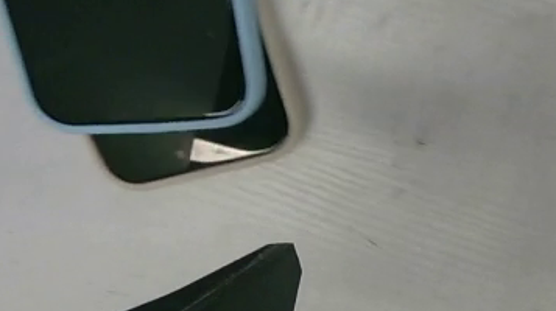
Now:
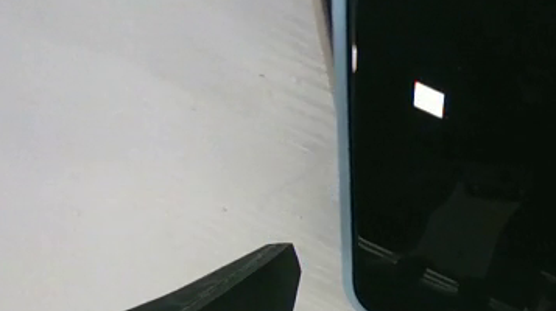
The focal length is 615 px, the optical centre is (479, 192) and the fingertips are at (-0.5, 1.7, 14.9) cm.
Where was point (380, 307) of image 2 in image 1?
[61, 108]
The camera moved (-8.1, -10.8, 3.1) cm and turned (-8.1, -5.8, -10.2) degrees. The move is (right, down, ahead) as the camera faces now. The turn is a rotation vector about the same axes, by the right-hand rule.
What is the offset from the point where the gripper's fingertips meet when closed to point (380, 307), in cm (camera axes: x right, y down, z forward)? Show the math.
In image 1: (61, 108)
Lens distortion: small
With the camera's turn undone = (61, 108) rotated by (8.1, 5.8, 10.2) degrees = (161, -41)
Disparity in y = -41 - 307 = -348 px
Pixels from centre = -41 - 192 = -233 px
Depth = (focal length * move down - pixels from centre * move ahead) / disparity = (615 * (-10.8) - (-233) * 3.1) / (-348) = (-6642 - (-722.3)) / (-348) = -5919.7 / (-348) = 17.0 cm
Right of the camera = (x - centre x) * depth / focal length = (380 - 479) * 17.0 / 615 = -2.7 cm
Down from the camera = (y - centre y) * depth / focal length = (307 - 192) * 17.0 / 615 = 3.2 cm
Offset = (right, down, depth) - fingertips = (-2.7, 3.2, 17.0) - (-0.5, 1.7, 14.9) = (-2.2, 1.5, 2.1) cm
Between the fingers? no
